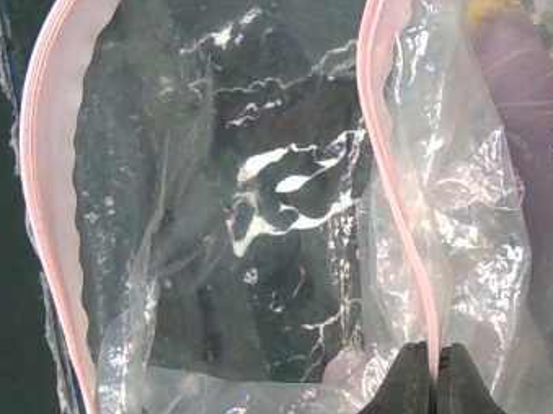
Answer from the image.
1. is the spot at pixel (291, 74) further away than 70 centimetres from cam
no
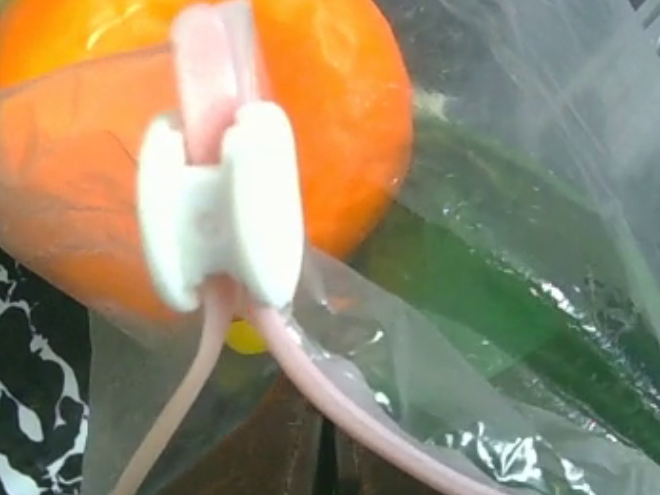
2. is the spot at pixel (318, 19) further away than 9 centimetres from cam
yes
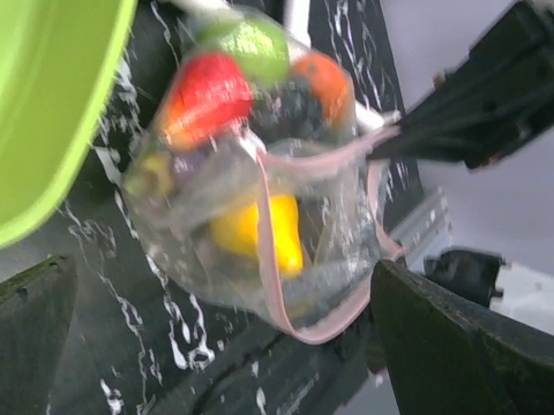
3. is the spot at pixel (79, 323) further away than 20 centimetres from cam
yes
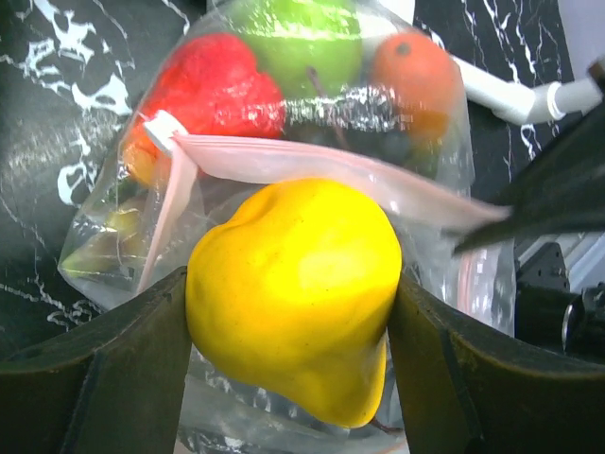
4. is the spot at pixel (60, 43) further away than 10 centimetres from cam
yes
